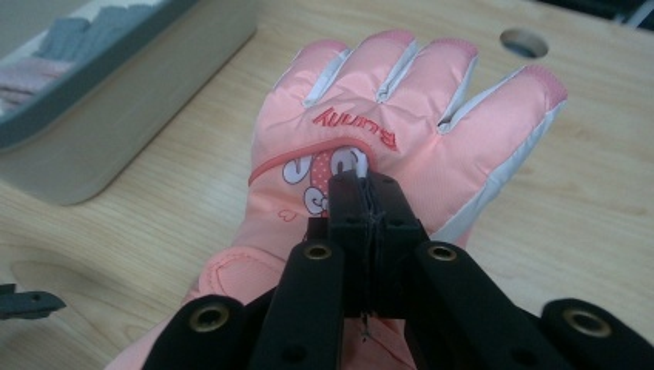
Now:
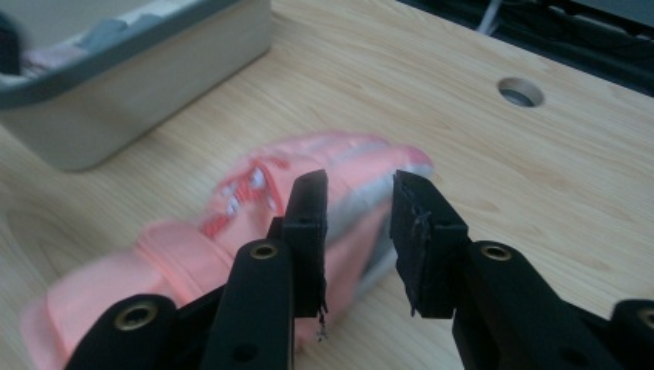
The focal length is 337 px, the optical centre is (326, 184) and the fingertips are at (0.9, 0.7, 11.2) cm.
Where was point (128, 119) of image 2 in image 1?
[126, 135]
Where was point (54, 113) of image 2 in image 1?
[47, 144]
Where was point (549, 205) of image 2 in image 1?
[578, 158]
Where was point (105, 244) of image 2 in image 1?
[135, 280]
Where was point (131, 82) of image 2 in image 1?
[125, 92]
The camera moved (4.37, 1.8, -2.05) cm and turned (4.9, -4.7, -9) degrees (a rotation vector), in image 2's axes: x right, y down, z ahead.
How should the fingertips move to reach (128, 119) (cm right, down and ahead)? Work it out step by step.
Same point in image 1: (126, 135)
Lens distortion: small
Without the rotation = (126, 135) rotated by (-4.9, 4.7, 9) degrees = (171, 139)
Parallax in x = 171 - 128 = 43 px
Pixels from centre = 171 - 326 = -155 px
Depth = (focal length * move right - pixels from centre * move ahead) / parallax = (337 * 4.37 - (-155) * (-2.05)) / 43 = (1472.69 - 317.75) / 43 = 1154.94 / 43 = 26.9 cm
Right of the camera = (x - centre x) * depth / focal length = (128 - 326) * 26.9 / 337 = -15.8 cm
Down from the camera = (y - centre y) * depth / focal length = (119 - 184) * 26.9 / 337 = -5.2 cm
Offset = (right, down, depth) - fingertips = (-15.8, -5.2, 26.9) - (0.9, 0.7, 11.2) = (-16.7, -5.9, 15.7) cm
Is that point where the fingertips would close? no
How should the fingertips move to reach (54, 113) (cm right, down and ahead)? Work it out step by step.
Same point in image 1: (47, 144)
Lens distortion: small
Without the rotation = (47, 144) rotated by (-4.9, 4.7, 9) degrees = (100, 136)
Parallax in x = 100 - 54 = 46 px
Pixels from centre = 100 - 326 = -226 px
Depth = (focal length * move right - pixels from centre * move ahead) / parallax = (337 * 4.37 - (-226) * (-2.05)) / 46 = (1472.69 - 463.3) / 46 = 1009.39 / 46 = 21.9 cm
Right of the camera ~ -17.9 cm
Down from the camera ~ -4.7 cm
Offset = (right, down, depth) - fingertips = (-17.9, -4.7, 21.9) - (0.9, 0.7, 11.2) = (-18.8, -5.4, 10.7) cm
Is that point where the fingertips would close? no
